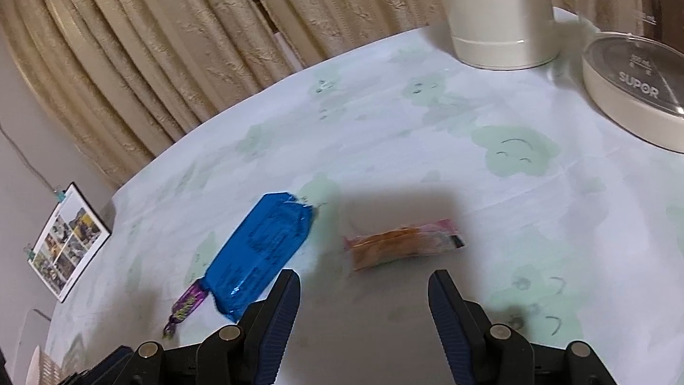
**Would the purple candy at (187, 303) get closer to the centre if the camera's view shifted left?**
Yes

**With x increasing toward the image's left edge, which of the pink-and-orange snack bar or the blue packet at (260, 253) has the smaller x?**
The pink-and-orange snack bar

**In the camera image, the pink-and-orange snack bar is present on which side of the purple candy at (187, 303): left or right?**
Right

